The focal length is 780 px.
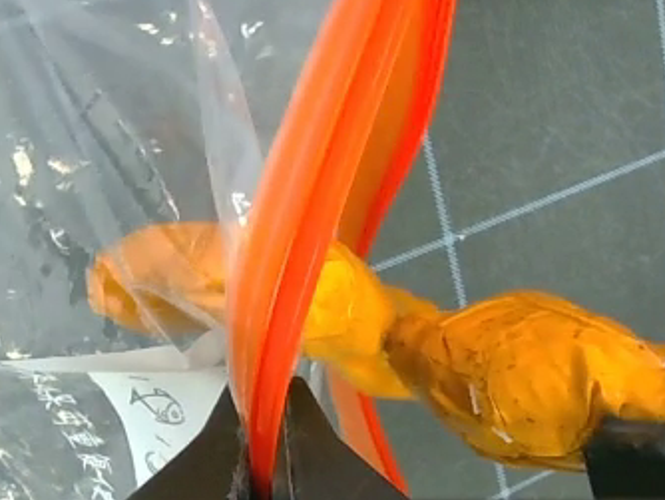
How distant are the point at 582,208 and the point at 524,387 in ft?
0.646

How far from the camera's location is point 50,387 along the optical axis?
0.849 ft

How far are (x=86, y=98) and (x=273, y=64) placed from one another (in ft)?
0.202

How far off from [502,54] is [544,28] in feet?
0.061

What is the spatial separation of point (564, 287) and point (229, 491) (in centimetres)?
23.8

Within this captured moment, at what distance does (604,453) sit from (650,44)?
23.1cm

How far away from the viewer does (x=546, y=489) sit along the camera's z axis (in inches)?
12.49

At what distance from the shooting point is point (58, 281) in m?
0.256

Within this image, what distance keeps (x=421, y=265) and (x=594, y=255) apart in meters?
0.074

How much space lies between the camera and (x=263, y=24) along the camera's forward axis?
0.253 meters

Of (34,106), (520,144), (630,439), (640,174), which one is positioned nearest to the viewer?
(630,439)

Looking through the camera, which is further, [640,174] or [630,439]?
[640,174]

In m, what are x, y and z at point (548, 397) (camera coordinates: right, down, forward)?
(0.031, 0.021, 0.112)

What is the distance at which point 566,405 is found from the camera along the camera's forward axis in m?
0.111

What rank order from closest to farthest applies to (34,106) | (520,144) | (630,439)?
(630,439) → (34,106) → (520,144)

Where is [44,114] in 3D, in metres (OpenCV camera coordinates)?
(-0.093, -0.044, 0.250)

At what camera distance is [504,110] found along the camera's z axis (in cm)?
27.7

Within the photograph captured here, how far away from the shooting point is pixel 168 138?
0.838ft

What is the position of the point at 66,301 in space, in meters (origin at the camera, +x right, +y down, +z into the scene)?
(-0.090, 0.017, 0.258)

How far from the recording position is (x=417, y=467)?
0.291 metres

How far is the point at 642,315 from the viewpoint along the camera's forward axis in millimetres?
318

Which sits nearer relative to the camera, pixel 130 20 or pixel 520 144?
pixel 130 20

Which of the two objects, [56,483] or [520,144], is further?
[520,144]
